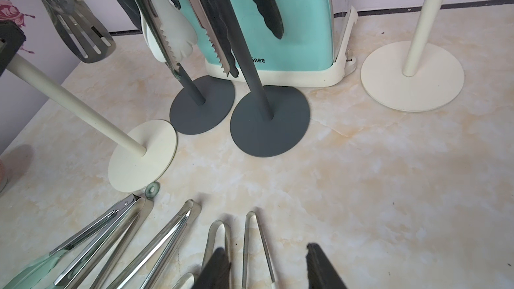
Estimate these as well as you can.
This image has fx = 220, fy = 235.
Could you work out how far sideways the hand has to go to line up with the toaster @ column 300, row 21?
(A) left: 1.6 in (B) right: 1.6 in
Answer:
(B)
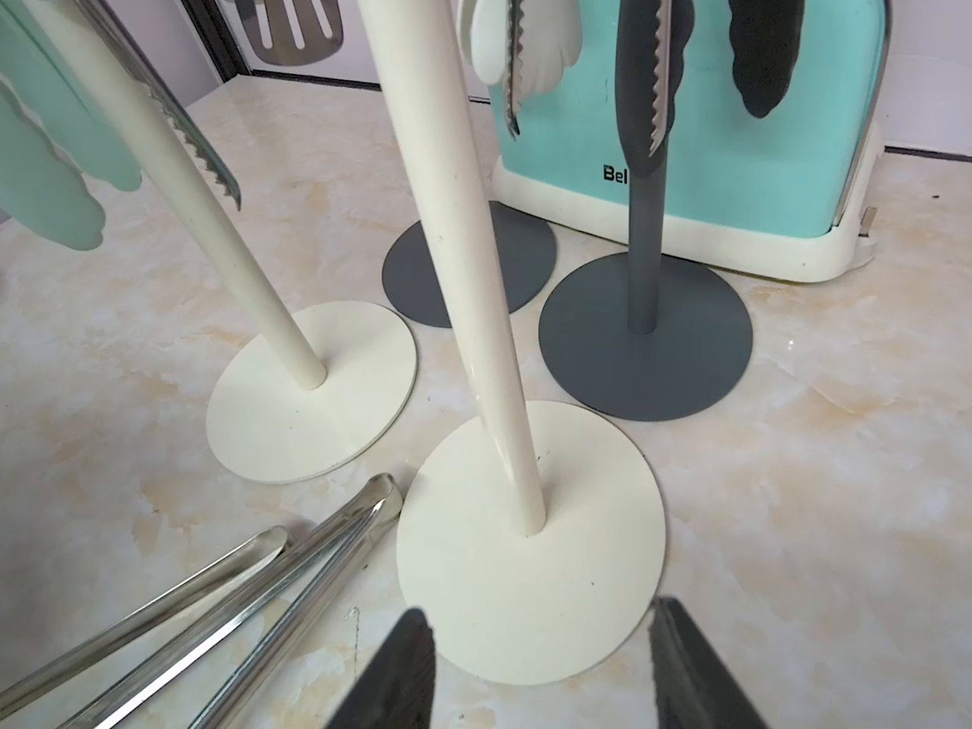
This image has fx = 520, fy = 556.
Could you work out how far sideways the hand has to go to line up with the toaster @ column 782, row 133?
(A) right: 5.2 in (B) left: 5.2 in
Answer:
(A)
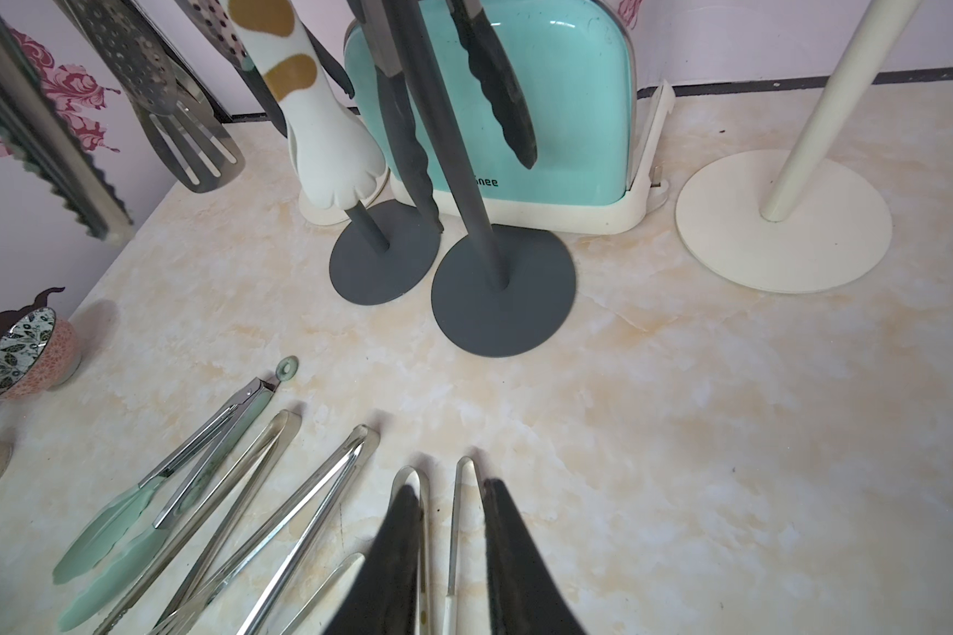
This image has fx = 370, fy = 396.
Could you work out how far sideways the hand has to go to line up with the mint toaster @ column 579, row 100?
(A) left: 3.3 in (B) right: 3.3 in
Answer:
(B)
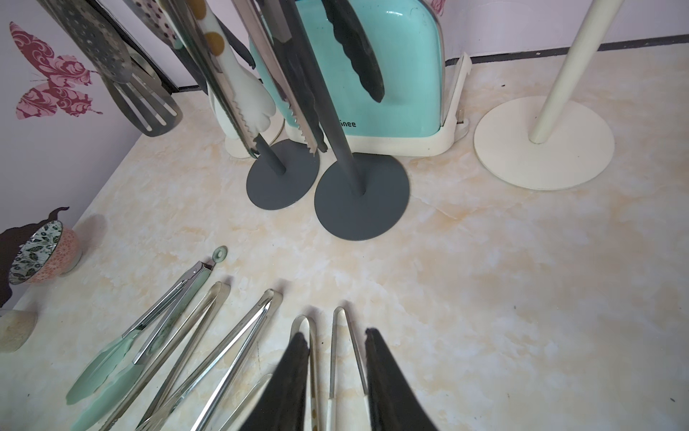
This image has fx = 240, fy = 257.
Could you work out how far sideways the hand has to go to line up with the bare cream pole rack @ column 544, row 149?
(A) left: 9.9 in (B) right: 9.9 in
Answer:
(B)
